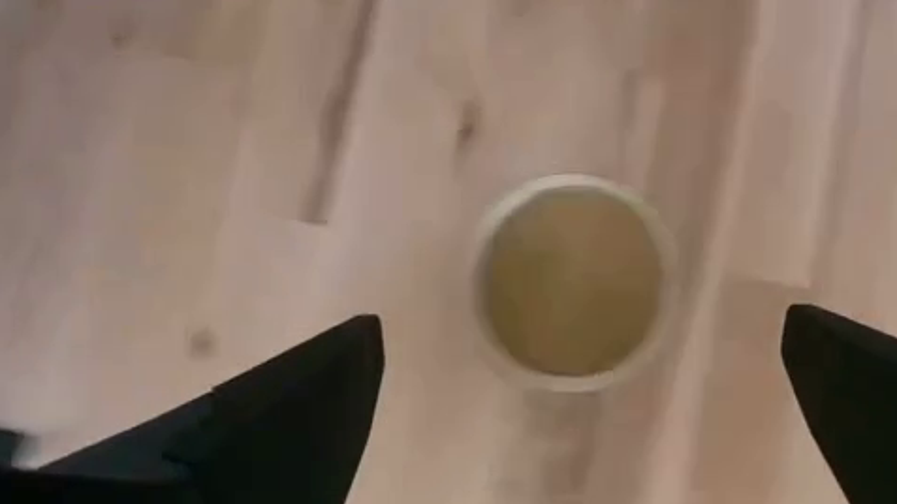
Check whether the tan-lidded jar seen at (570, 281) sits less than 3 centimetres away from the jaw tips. no
